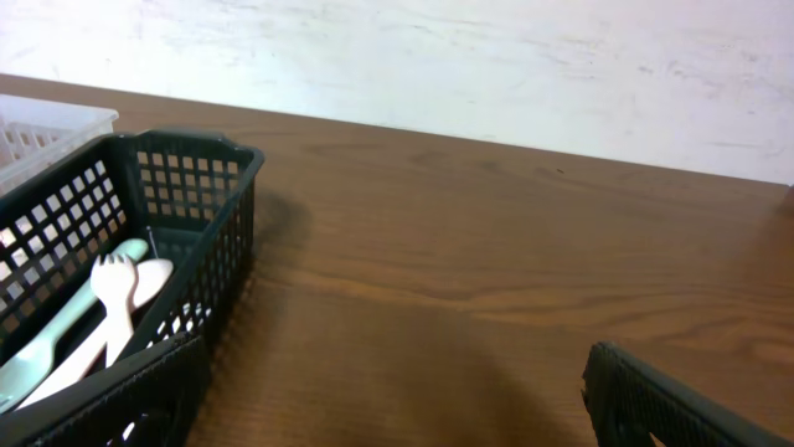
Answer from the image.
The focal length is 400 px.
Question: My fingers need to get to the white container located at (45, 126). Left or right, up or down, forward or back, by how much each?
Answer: Left by 11.4 in, up by 0.2 in, forward by 10.2 in.

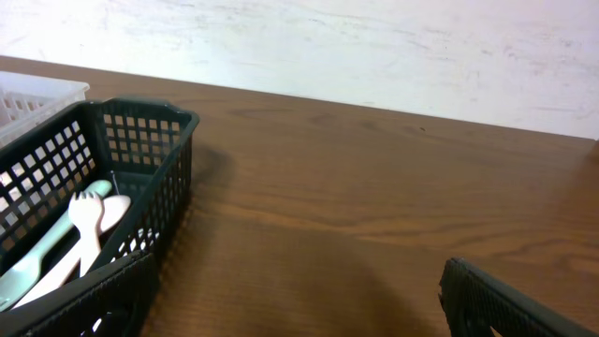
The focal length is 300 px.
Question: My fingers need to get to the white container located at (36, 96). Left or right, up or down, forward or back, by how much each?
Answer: Left by 11.4 in, up by 0.2 in, forward by 10.2 in.

